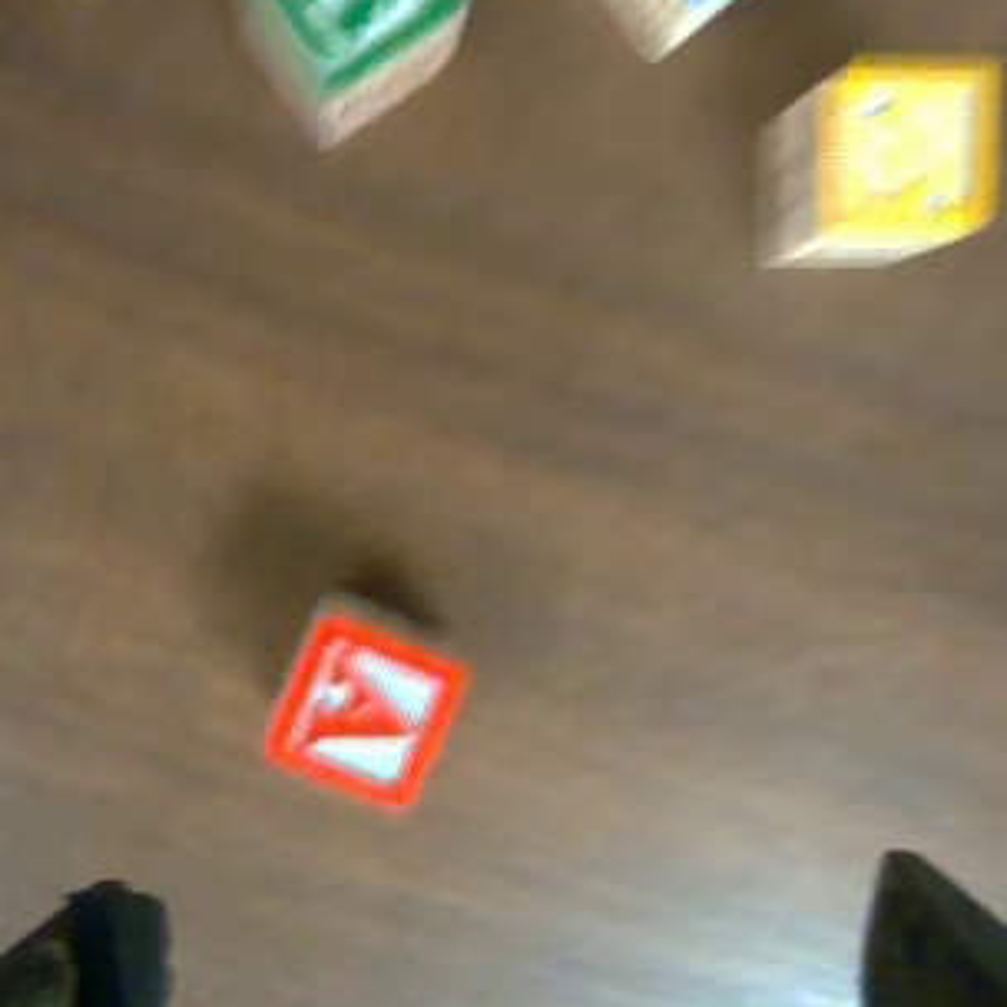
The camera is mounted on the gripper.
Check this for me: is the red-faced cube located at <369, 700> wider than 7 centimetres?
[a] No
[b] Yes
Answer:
a
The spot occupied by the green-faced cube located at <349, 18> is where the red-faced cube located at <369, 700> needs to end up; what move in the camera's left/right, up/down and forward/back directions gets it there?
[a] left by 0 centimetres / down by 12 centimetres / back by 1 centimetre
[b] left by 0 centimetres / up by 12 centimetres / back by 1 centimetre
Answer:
b
